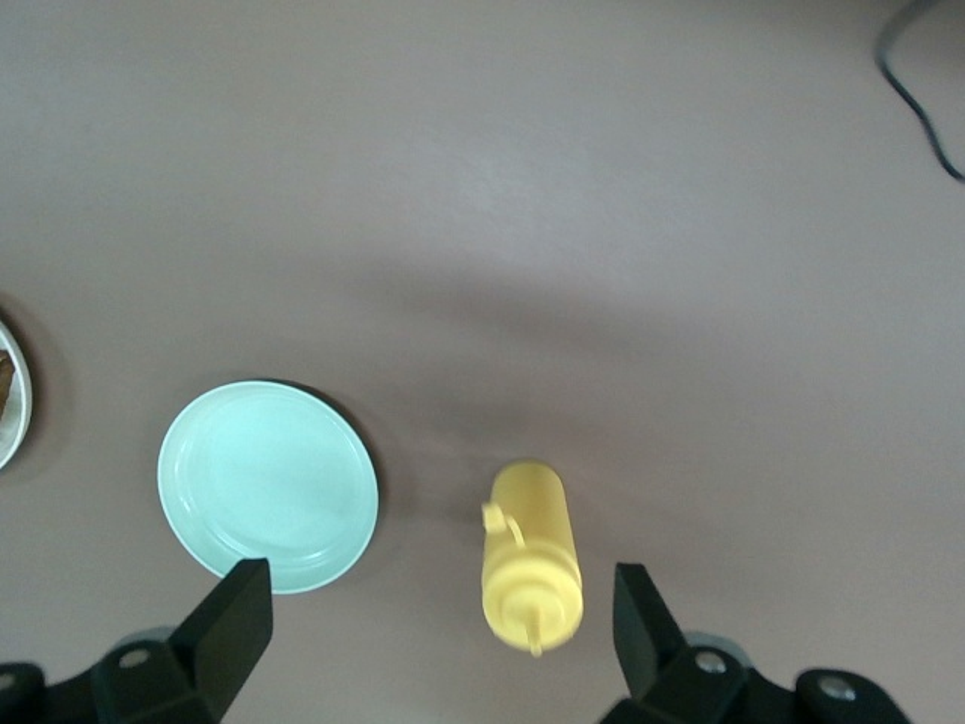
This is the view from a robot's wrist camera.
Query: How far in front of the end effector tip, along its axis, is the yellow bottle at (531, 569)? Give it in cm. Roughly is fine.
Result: 18
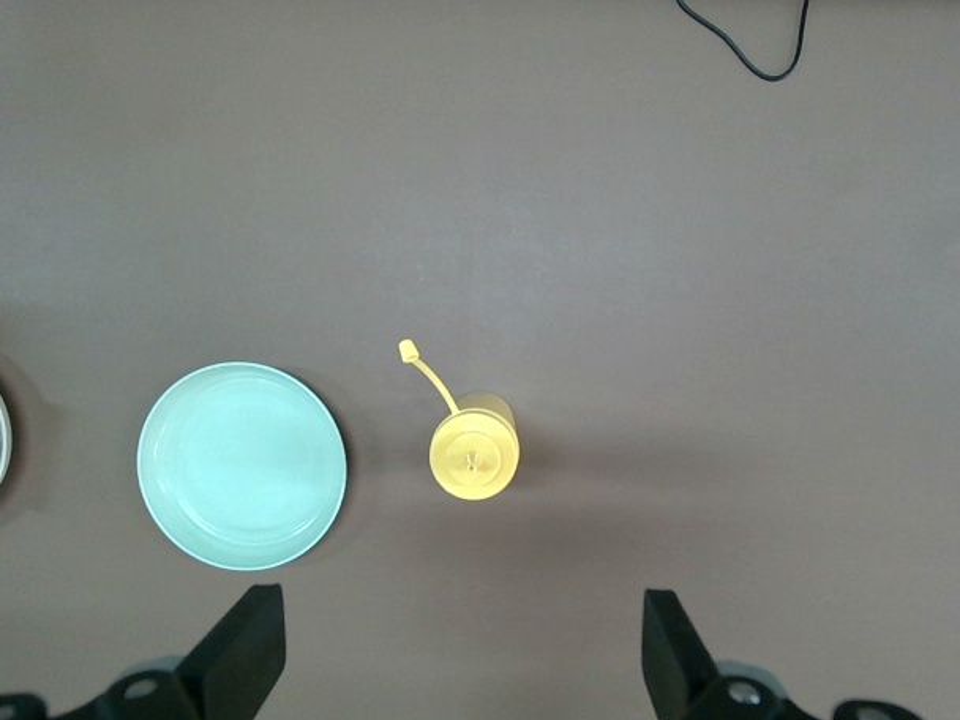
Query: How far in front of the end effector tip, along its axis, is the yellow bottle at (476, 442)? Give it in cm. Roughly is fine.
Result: 25
